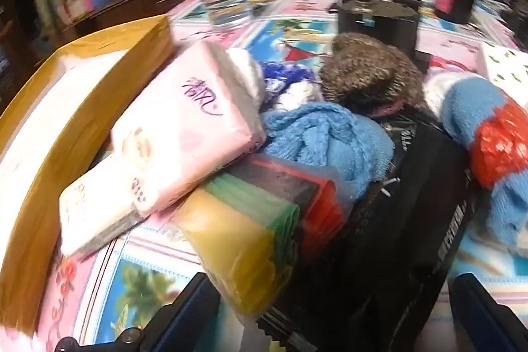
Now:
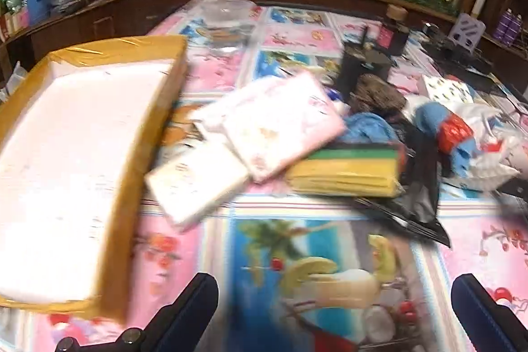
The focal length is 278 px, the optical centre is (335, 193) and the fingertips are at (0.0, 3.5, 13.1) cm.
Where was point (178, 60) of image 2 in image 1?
[141, 46]
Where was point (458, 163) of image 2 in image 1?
[503, 218]
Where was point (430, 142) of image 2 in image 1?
[453, 161]
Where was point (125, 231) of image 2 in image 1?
[41, 246]
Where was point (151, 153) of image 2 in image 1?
[85, 161]
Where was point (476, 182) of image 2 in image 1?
out of view
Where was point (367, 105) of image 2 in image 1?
[329, 86]
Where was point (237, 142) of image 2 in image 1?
[120, 160]
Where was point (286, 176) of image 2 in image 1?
[182, 209]
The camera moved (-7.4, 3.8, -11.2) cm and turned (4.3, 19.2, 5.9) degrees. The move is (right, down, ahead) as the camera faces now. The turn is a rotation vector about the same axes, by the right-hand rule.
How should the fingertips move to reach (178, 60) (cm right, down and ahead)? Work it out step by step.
Same point in image 1: (141, 46)
Lens distortion: too large to triangulate
Depth: about 23.1 cm
Right of the camera: about -16.4 cm
Down from the camera: about -13.9 cm
Offset = (right, down, depth) - fingertips = (-16.4, -13.9, 23.1) - (0.0, 3.5, 13.1) = (-16.4, -17.4, 10.0) cm
Between the fingers? no
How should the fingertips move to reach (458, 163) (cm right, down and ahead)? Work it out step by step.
Same point in image 1: (503, 218)
Lens distortion: large, but it has little effect on this depth
Corrected for the turn = (503, 218) rotated by (-4.3, -19.2, -5.9) degrees = (397, 224)
Parallax in x = 397 - 458 = -61 px
Pixels from centre = 397 - 335 = 62 px
Depth = (focal length * move right - pixels from centre * move ahead) / parallax = (278 * (-7.4) - 62 * (-11.2)) / (-61) = (-2057.2 - (-694.4)) / (-61) = -1362.8 / (-61) = 22.3 cm
Right of the camera: about 10.6 cm
Down from the camera: about -2.7 cm
Offset = (right, down, depth) - fingertips = (10.6, -2.7, 22.3) - (0.0, 3.5, 13.1) = (10.6, -6.2, 9.2) cm
Between the fingers? no
